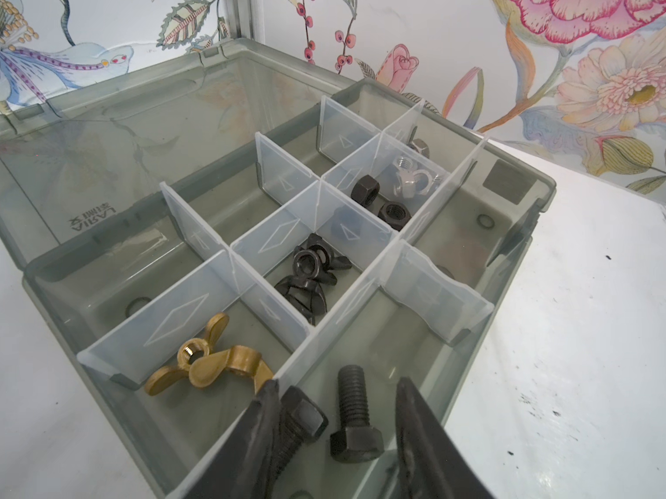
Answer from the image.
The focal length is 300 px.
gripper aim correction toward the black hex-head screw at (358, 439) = right 9 mm, down 59 mm
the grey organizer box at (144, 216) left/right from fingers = left 119 mm
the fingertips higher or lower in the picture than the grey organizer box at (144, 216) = lower
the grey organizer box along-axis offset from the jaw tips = 103 mm
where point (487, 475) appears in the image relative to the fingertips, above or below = below
